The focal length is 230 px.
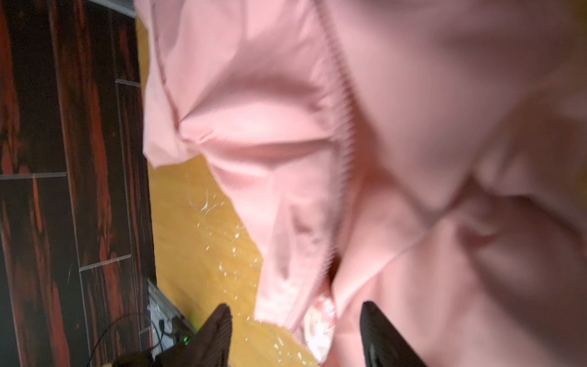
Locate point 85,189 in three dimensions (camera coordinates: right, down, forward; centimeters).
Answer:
(-52.9, 1.5, 58.0)

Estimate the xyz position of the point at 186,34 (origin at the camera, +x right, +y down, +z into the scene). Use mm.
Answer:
(-113, -148, 242)

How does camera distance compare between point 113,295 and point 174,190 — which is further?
point 113,295

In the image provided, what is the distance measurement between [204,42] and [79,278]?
0.674 meters

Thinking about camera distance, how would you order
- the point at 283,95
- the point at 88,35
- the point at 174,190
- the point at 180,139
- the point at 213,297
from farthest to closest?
the point at 88,35
the point at 174,190
the point at 213,297
the point at 180,139
the point at 283,95

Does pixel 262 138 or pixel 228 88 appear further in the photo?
pixel 228 88

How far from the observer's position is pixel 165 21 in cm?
26.0

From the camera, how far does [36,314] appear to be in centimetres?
52.6

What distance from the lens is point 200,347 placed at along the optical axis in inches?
2.76

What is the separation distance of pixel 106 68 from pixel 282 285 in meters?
0.744

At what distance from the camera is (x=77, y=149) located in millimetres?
564

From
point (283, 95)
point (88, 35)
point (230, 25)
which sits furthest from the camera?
point (88, 35)

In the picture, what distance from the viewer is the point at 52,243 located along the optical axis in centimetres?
54.1

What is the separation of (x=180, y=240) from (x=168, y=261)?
0.111 metres

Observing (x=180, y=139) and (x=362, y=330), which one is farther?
(x=180, y=139)

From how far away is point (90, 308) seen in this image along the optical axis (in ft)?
1.965

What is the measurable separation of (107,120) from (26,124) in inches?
5.64

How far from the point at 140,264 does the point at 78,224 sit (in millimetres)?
188

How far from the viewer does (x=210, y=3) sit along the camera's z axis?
0.221 m

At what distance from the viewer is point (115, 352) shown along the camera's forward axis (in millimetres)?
646

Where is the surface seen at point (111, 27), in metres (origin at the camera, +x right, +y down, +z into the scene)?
(-0.478, -0.382, 0.599)

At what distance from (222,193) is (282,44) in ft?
0.832

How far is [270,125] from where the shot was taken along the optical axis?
15.0 cm
